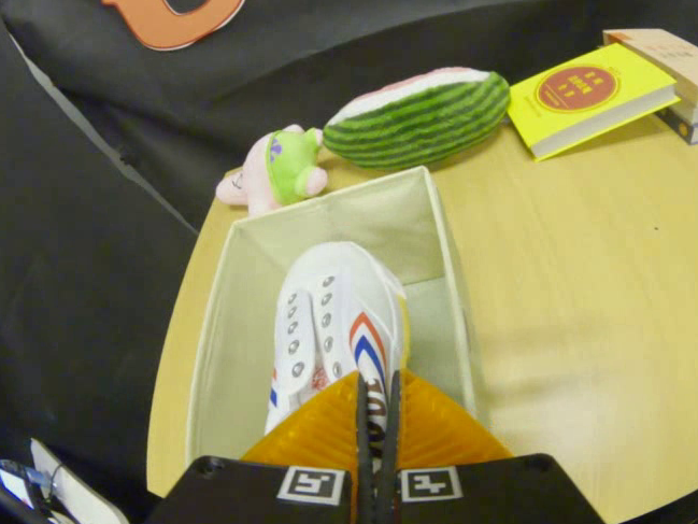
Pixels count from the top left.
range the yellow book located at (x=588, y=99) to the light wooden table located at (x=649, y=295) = 0.336 m
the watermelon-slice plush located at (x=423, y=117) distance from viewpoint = 0.422 m
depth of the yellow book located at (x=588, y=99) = 0.361 m
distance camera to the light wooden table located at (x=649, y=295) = 0.258 m
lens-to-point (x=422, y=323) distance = 0.348 m
